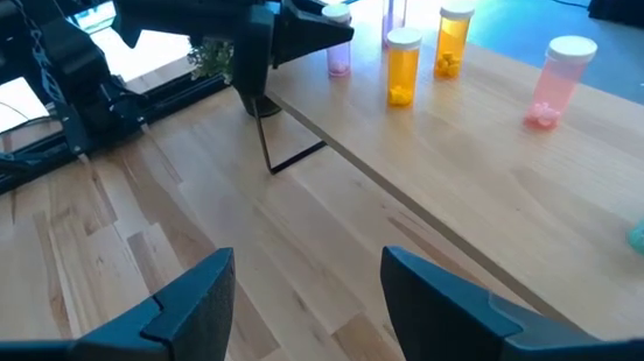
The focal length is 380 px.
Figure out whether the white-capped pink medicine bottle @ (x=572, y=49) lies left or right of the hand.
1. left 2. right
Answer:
2
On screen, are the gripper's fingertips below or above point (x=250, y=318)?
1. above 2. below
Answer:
1
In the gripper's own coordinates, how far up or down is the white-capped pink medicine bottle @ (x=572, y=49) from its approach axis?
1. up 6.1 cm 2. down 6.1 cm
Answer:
1
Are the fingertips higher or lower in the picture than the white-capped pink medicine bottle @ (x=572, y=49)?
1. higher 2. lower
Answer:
2
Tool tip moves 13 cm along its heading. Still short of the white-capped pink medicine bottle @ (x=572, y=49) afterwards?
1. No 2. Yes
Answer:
2
